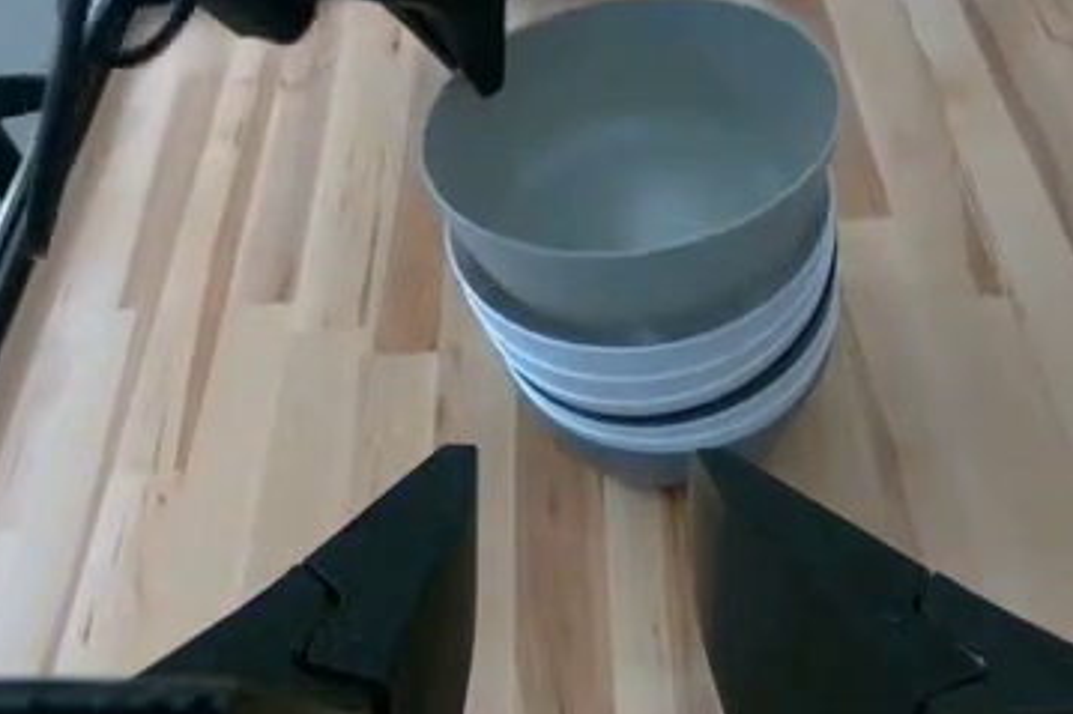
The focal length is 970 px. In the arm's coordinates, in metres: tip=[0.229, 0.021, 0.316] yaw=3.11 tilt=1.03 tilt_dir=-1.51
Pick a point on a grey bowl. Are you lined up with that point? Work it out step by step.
Grey bowl: pixel (641, 156)
Where the gripper would land if it went straight down: below the image
Offset right in the image ≈ 0.017 m
Offset up in the image ≈ 0.276 m
Image right, in the arm's axes = (cos(yaw), sin(yaw)) = (cos(3.11), sin(3.11)) = (-1.000, 0.032)
Image up, in the arm's axes = (-sin(yaw), cos(yaw)) = (-0.032, -1.000)
Move = offset right × image right + offset up × image up = 0.017 × (-1.000, 0.032) + 0.276 × (-0.032, -1.000) = (-0.026, -0.275) m
Target = tip + move = (0.229, 0.021) + (-0.026, -0.275) = (0.203, -0.254) m
Distance to move = √((-0.026)² + (-0.275)²) = 0.276 m
Lined up (within 0.02 m)? 0.276 ≥ 0.02, so no
